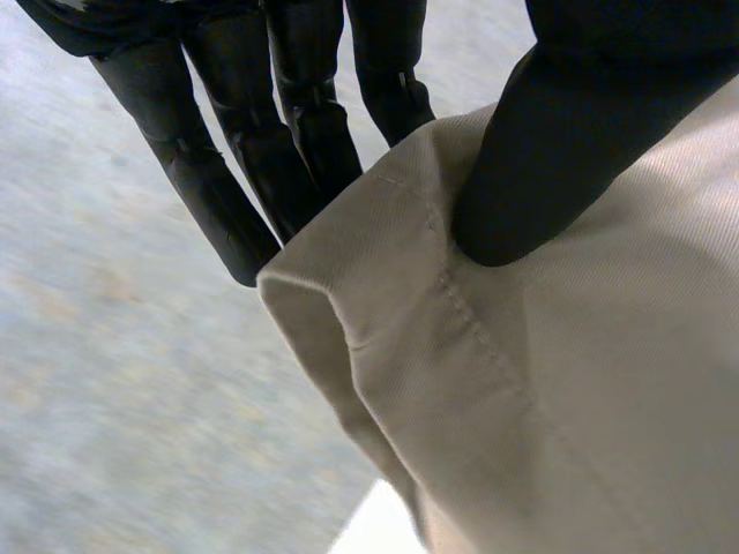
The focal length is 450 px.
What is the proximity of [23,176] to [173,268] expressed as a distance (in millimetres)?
181

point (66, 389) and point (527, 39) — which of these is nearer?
point (66, 389)

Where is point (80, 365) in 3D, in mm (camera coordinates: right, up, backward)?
(-322, -94, -499)

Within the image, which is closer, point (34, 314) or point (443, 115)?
point (34, 314)

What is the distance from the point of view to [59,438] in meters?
0.493

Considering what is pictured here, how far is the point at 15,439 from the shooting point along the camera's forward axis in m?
0.482

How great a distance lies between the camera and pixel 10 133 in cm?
48.4

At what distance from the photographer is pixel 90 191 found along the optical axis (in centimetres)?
50.3

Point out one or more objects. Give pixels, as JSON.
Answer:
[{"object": "tan cloth", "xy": [555, 392]}]

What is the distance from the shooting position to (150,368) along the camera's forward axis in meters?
0.518

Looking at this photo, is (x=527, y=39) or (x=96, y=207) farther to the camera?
(x=527, y=39)

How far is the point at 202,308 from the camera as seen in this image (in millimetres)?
534

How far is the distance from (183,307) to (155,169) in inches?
6.45

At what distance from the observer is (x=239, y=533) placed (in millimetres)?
541

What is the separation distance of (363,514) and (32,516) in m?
0.368

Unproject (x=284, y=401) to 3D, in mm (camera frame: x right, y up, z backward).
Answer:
(-106, -148, -558)

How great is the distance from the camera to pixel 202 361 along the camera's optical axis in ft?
1.748
